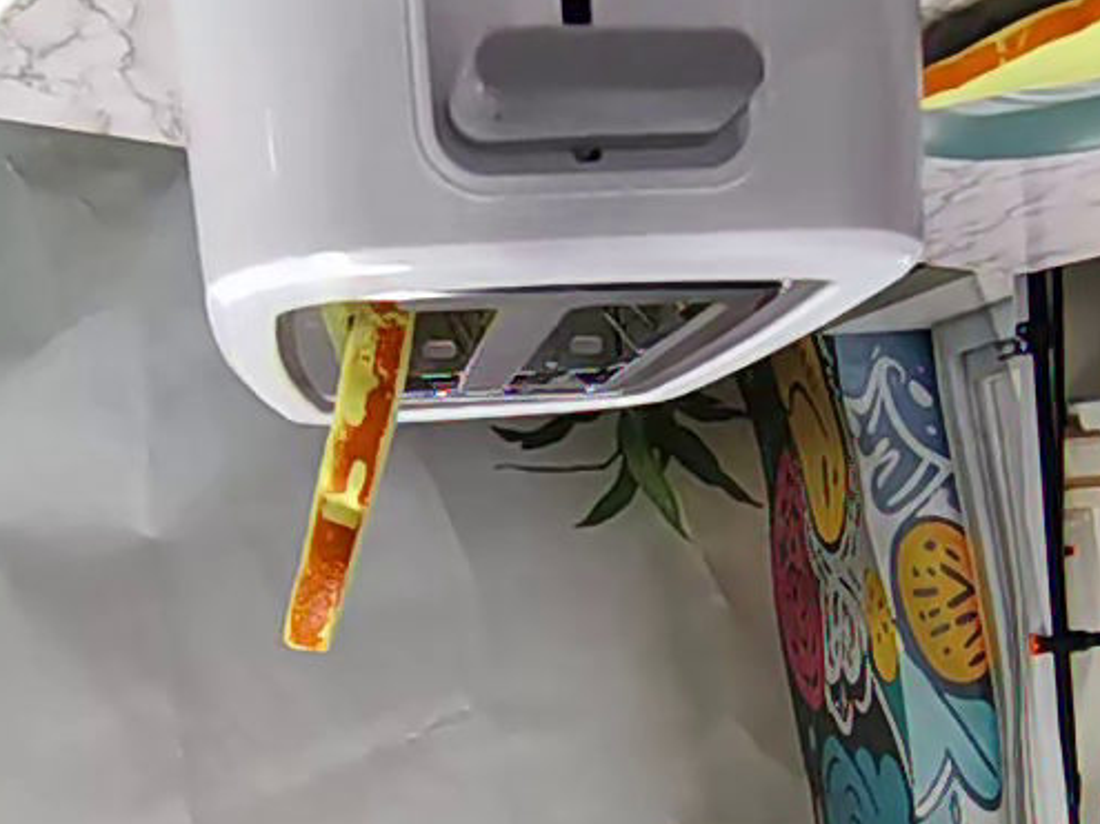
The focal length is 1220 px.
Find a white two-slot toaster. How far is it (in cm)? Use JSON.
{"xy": [530, 9], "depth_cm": 18.8}
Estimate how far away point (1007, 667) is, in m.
1.349
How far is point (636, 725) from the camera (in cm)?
105.6
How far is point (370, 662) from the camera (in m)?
0.940
